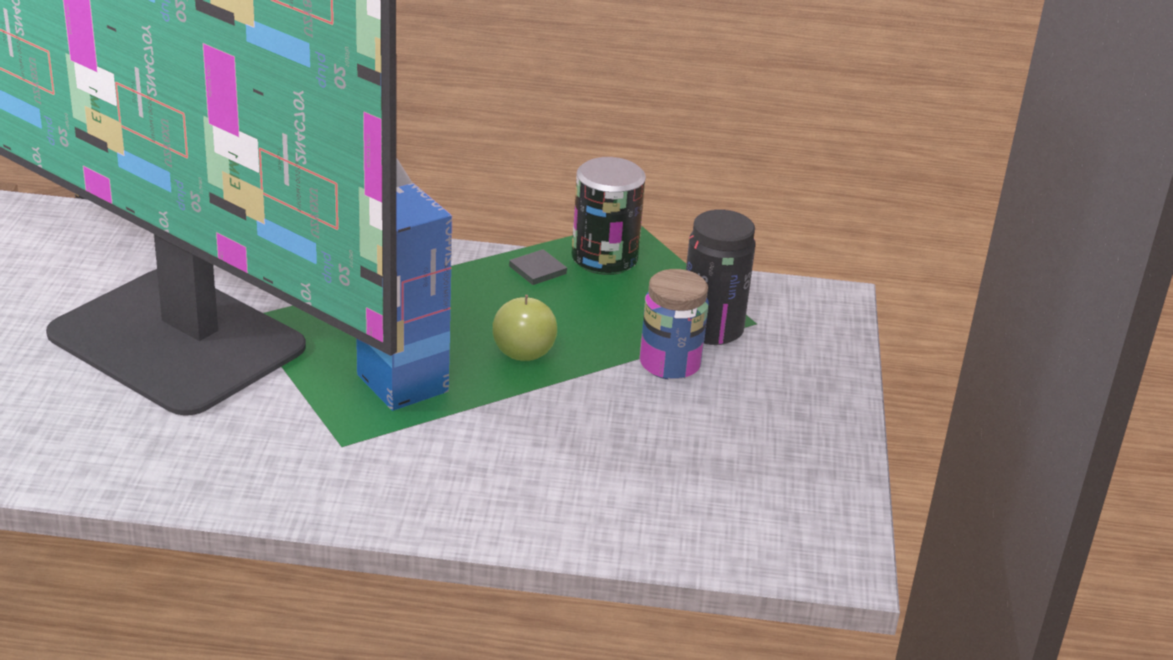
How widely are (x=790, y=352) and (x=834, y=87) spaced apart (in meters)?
2.772

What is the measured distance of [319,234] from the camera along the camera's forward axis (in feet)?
4.740

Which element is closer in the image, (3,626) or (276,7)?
(276,7)

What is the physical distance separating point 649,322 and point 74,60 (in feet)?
1.963

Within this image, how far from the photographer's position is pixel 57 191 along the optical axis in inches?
126.99

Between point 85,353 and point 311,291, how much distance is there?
0.283m

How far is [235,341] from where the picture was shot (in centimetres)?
165.3

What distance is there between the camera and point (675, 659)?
2.587 metres

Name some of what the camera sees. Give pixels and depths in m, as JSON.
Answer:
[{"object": "monitor", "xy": [215, 173], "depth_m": 1.500}, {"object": "can", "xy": [607, 215], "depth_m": 1.773}]

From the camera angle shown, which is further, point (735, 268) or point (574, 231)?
point (574, 231)

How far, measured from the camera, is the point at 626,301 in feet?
5.826

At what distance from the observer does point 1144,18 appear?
1.267 metres

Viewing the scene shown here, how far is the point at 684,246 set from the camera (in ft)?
11.941

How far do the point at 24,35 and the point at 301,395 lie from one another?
0.434m

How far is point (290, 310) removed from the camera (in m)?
1.723

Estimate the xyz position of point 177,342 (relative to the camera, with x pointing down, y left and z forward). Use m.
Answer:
(0.013, 0.404, 1.644)

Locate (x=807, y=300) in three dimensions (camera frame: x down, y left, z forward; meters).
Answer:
(-0.032, -0.239, 1.802)

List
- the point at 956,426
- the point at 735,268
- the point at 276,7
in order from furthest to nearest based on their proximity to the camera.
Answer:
the point at 956,426 → the point at 735,268 → the point at 276,7
